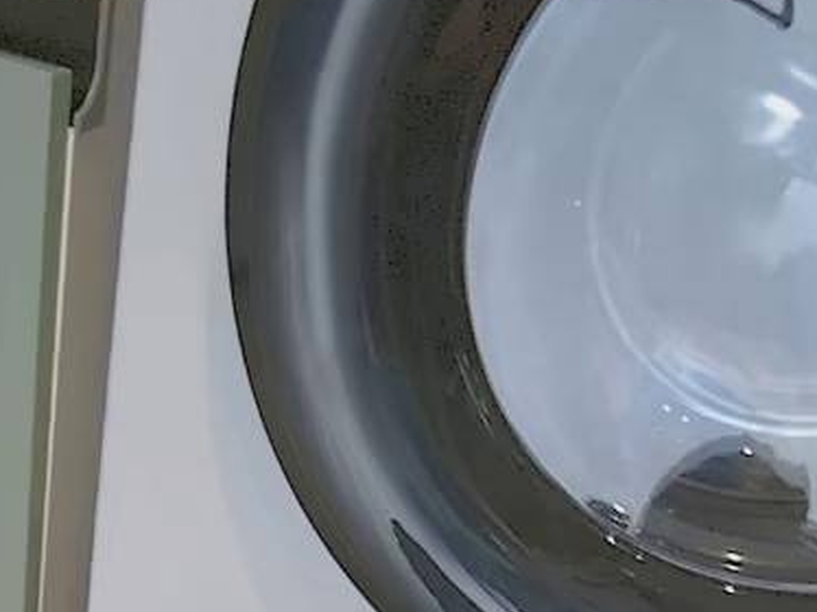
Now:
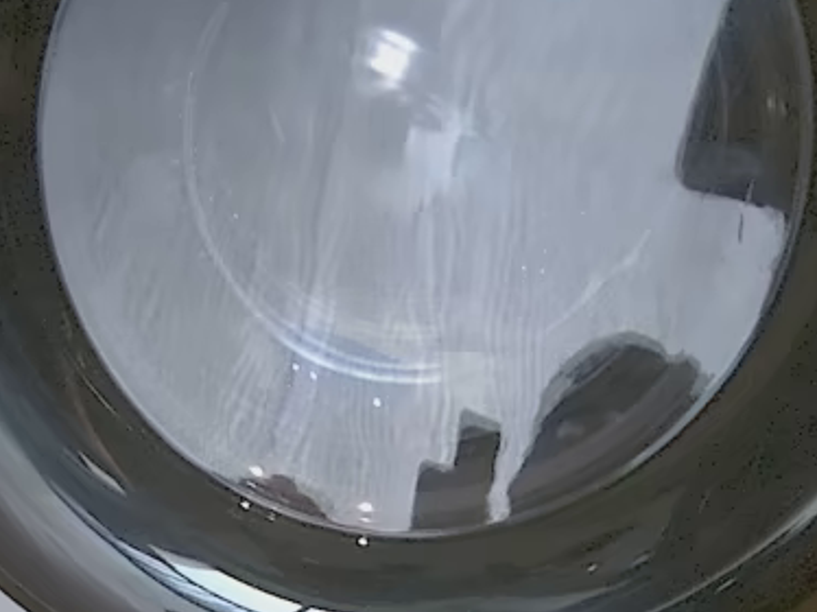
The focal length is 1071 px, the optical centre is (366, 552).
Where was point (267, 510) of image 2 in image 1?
[598, 533]
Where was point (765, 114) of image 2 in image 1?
out of view
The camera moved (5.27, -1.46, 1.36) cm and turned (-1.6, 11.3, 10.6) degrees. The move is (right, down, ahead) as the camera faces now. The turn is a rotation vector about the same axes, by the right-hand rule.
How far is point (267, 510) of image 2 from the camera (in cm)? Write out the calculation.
Same point in image 1: (598, 533)
Lens distortion: small
With the camera's turn undone = (598, 533) rotated by (1.6, -11.3, -10.6) degrees = (375, 482)
Disparity in x = 375 - 267 = 108 px
Pixels from centre = 375 - 366 = 9 px
Depth = (focal length × move right - pixels from centre × move ahead) / disparity = (1071 × 5.27 - 9 × 1.36) / 108 = (5644.17 - 12.24) / 108 = 5631.93 / 108 = 52.1 cm
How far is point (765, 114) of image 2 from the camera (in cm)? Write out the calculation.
Same point in image 1: out of view, so can't triangulate
Depth by eye ≈ 39.2 cm
